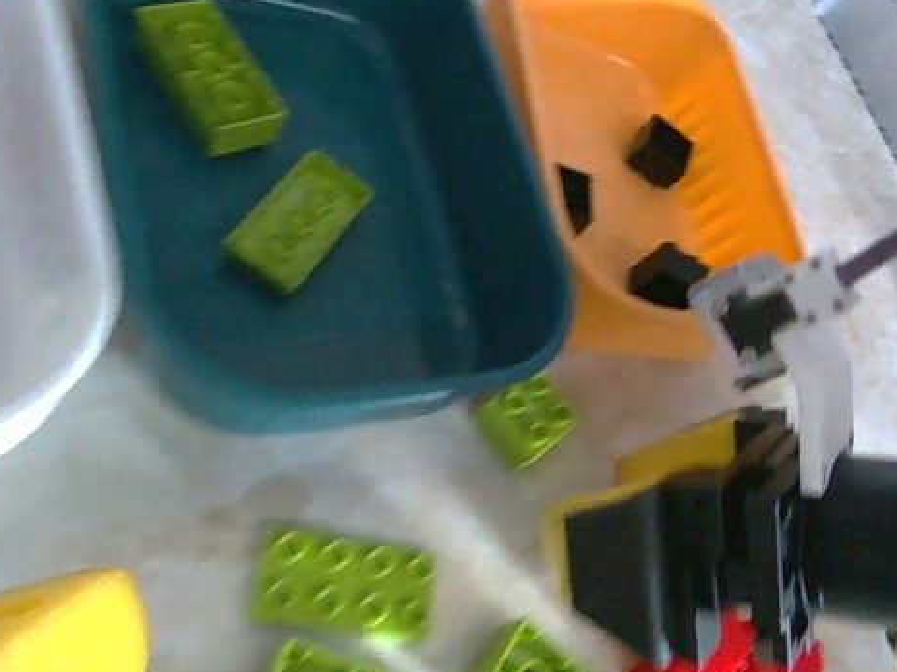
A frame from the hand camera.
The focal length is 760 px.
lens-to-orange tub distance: 0.49 m
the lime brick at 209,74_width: 0.04 m
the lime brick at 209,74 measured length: 0.07 m
